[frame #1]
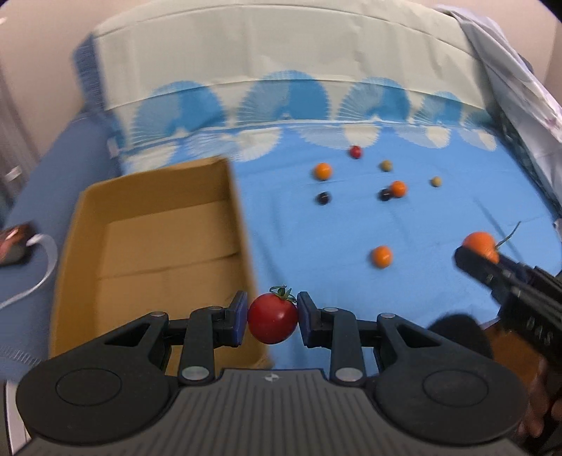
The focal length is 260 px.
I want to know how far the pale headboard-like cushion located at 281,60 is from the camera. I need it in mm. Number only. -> 567
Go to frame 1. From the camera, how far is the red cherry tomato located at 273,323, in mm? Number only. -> 132
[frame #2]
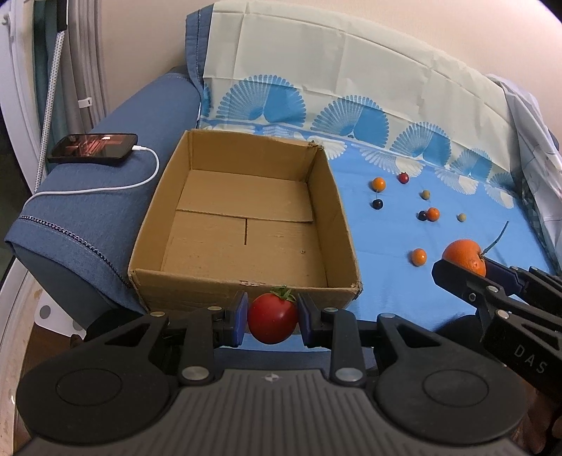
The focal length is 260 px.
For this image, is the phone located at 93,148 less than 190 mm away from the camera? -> No
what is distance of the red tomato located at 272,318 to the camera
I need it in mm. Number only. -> 133
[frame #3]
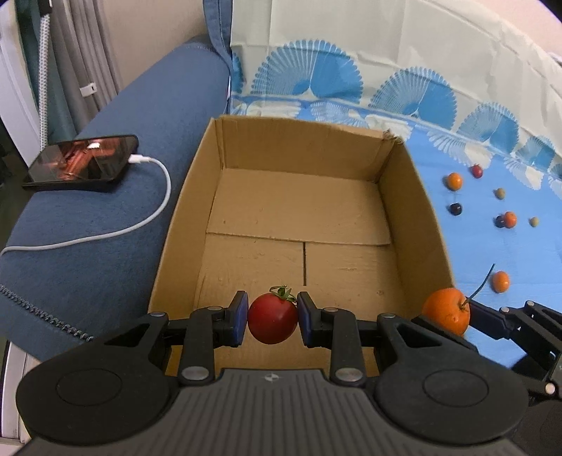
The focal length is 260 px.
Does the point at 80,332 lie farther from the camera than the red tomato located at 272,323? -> Yes
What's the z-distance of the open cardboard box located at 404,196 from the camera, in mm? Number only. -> 325
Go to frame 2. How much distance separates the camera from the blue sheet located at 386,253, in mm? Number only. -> 512
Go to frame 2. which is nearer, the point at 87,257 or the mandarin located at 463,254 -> mandarin located at 463,254
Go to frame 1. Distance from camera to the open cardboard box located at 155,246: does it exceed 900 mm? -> No
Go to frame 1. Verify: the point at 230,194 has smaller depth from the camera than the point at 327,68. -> Yes
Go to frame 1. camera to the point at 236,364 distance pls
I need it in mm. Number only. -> 314
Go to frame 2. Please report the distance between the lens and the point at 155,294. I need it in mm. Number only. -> 290
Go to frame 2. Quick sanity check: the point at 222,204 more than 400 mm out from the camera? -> Yes
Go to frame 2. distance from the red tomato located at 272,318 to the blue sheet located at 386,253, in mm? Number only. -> 446
